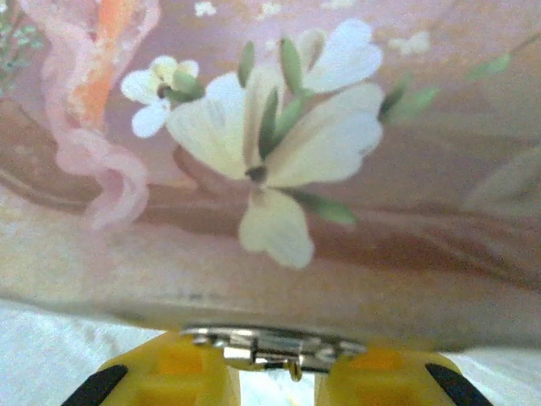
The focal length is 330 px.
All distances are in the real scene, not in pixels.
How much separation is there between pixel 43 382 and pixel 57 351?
0.02m

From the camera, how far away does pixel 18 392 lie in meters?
0.20

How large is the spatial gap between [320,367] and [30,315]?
0.684 ft

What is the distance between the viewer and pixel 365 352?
68 mm

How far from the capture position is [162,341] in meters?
0.07

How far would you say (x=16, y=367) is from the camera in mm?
202

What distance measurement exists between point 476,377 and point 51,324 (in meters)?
0.23

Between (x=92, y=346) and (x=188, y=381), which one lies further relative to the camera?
(x=92, y=346)

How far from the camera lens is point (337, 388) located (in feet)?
0.20

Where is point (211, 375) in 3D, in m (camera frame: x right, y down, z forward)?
(-0.012, 0.033, 0.064)

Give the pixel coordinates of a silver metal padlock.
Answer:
(270, 345)

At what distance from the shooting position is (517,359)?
0.453 ft

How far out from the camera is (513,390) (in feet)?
0.45

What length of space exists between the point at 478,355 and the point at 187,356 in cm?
13.4

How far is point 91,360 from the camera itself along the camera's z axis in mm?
190

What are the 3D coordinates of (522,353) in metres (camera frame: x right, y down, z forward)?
(0.106, 0.063, 0.138)

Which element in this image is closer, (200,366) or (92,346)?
(200,366)
